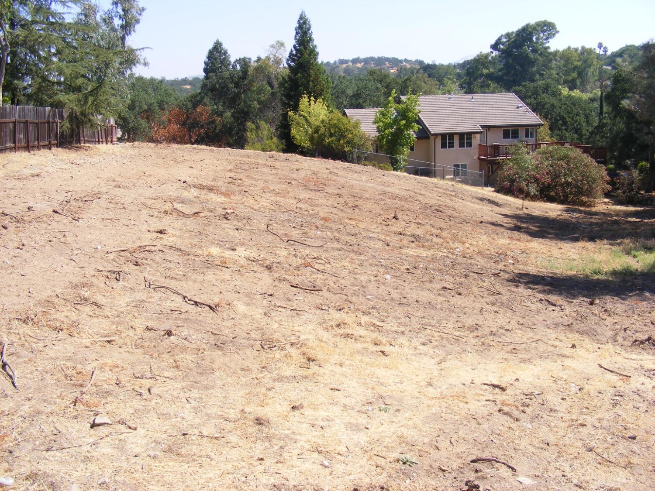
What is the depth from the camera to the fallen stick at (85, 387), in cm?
642.2
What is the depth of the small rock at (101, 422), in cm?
588.7
